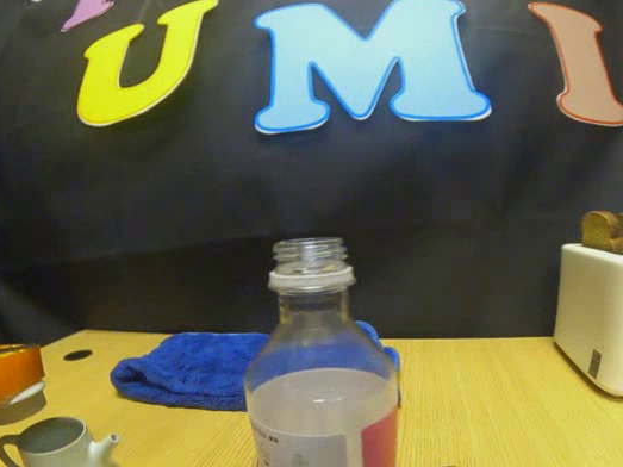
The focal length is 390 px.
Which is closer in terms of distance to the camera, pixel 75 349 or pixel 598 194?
pixel 598 194

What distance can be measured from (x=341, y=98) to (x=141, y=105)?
0.398 metres

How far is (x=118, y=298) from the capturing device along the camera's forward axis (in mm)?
696

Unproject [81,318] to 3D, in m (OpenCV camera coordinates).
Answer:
(-0.522, 0.185, 0.727)

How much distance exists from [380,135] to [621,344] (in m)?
0.458

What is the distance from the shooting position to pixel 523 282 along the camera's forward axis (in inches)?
19.98

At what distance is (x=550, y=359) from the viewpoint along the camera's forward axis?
395 mm

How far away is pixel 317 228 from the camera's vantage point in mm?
593

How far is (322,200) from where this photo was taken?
591mm

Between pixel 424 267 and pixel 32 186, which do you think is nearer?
pixel 424 267

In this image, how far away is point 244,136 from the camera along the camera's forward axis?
62.7 centimetres

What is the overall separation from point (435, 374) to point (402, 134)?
1.302 feet

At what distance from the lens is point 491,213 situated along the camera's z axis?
52.4cm

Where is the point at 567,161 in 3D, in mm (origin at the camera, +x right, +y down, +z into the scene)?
(388, -152, 491)

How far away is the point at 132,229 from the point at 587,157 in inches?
31.80

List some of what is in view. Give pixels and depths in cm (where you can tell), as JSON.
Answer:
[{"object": "water bottle", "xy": [325, 424]}, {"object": "open teapot", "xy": [64, 465], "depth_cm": 17.2}, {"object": "teapot lid", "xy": [13, 402]}]

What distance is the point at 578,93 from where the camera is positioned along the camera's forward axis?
48.5 cm

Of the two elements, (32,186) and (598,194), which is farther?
(32,186)
